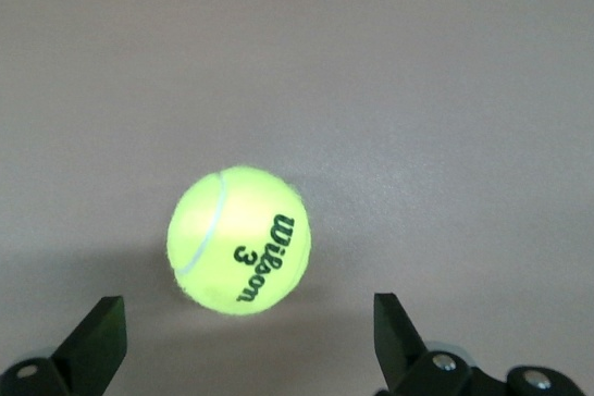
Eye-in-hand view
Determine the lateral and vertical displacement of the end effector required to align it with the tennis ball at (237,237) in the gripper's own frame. 0.2 inches left and 0.9 inches up
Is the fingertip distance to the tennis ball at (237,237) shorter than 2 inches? Yep
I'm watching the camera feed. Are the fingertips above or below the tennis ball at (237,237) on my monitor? Below
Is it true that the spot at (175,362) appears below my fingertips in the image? Yep
